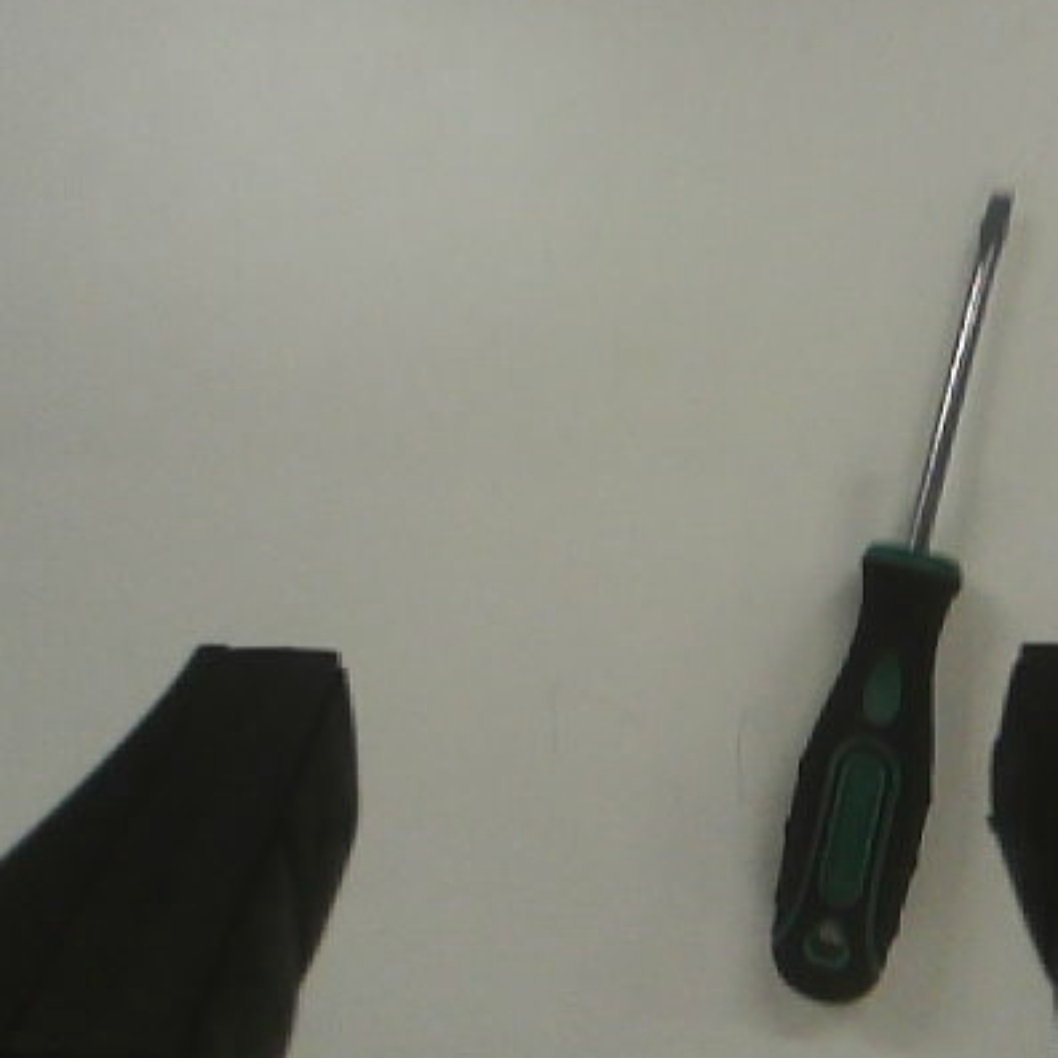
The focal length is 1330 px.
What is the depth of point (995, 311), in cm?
36.0
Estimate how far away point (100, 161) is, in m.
0.433
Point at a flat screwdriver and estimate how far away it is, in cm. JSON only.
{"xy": [904, 597], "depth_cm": 32.5}
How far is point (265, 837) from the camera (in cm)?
8.9
